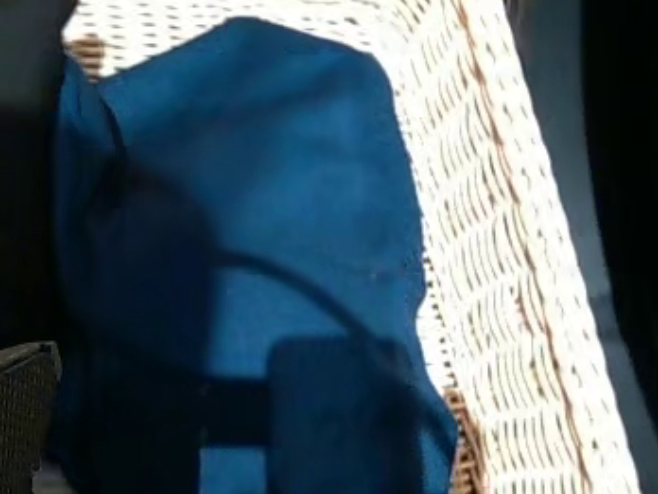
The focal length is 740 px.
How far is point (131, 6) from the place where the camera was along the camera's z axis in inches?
13.19

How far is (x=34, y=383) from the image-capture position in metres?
0.098

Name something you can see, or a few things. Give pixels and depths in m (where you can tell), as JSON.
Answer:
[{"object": "blue garment", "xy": [259, 356], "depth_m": 0.248}, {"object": "basket", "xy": [522, 335]}]

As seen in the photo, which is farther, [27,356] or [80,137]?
[80,137]

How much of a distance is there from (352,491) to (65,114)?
0.531 feet

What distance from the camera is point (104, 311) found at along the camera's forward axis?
24.6 centimetres

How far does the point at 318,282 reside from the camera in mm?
261

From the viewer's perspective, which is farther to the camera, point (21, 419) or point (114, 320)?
point (114, 320)

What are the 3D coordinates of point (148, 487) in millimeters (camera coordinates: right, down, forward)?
(-60, 80, 240)

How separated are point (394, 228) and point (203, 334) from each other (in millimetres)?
81

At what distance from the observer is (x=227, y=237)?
0.862ft

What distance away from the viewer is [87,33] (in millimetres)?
328

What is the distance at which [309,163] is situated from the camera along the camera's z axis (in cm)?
28.2

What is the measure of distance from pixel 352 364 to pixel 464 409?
0.248 feet

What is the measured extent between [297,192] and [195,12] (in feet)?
0.396

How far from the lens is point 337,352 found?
0.251 metres

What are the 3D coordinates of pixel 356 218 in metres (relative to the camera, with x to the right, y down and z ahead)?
(0.010, -0.010, 0.274)
